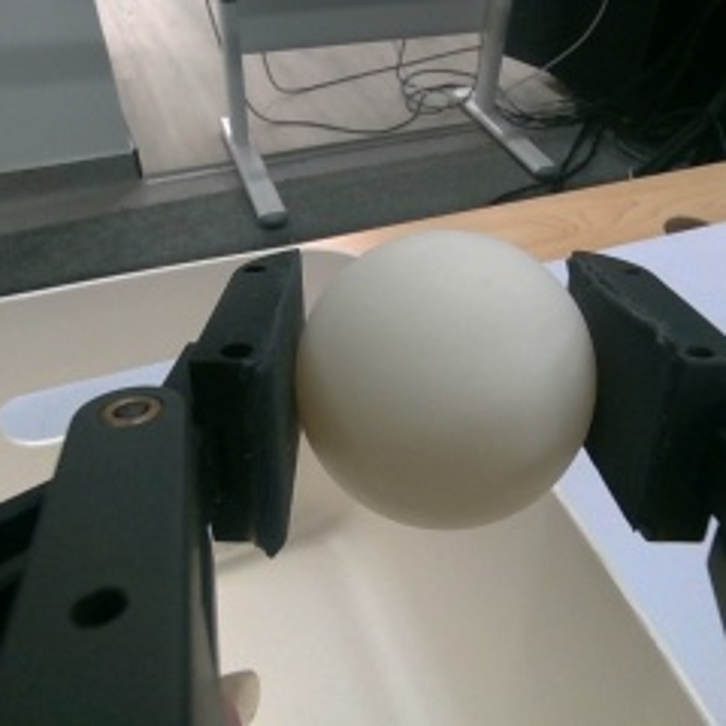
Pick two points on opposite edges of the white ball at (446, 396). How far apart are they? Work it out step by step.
Physical size ≈ 4.6 cm
Edges: (446, 234), (446, 527)
Apparent size = 527 − 234 = 293 px
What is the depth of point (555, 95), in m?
2.244
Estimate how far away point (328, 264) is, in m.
0.217
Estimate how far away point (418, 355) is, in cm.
9.4
